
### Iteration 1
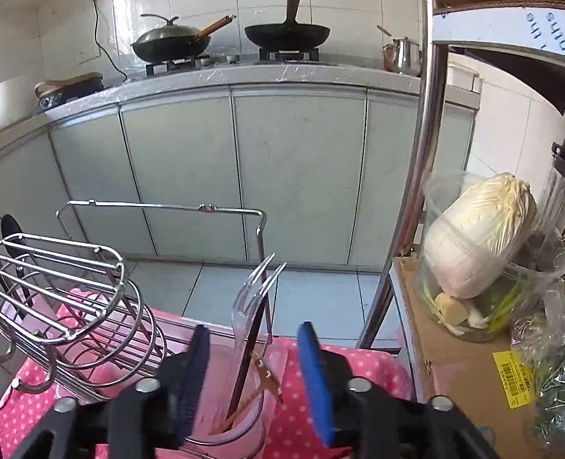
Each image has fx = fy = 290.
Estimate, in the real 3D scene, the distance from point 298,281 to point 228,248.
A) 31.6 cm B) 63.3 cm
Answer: A

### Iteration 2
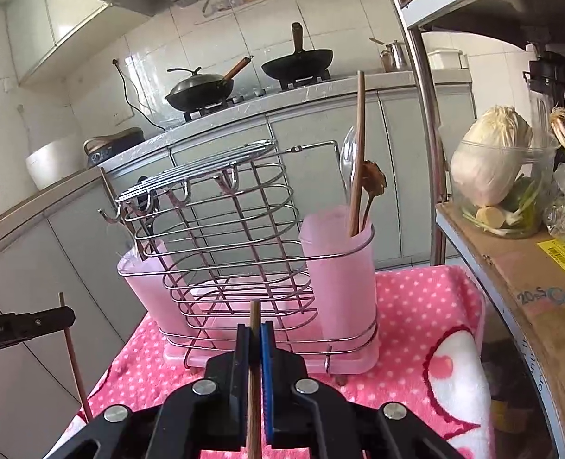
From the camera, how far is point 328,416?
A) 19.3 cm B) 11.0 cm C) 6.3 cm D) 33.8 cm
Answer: C
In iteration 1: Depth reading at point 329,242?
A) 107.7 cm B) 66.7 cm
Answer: A
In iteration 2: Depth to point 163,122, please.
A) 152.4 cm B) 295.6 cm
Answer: A
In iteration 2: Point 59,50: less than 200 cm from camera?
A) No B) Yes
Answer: B
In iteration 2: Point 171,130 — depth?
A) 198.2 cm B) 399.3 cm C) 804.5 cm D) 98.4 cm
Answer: D
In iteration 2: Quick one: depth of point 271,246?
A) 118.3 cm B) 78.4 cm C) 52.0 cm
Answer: A
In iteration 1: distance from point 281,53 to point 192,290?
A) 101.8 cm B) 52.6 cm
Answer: A
